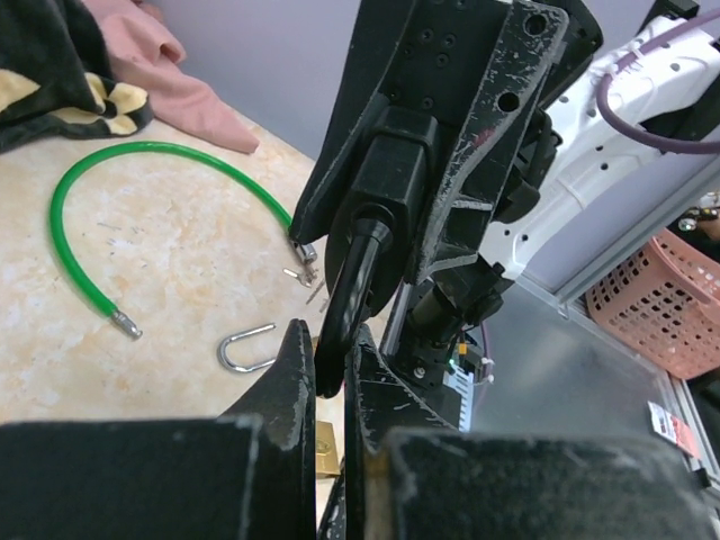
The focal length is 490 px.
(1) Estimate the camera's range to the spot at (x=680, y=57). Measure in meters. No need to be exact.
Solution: 0.38 m
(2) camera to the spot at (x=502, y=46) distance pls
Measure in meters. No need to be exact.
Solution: 0.18 m
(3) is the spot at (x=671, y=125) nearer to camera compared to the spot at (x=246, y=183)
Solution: Yes
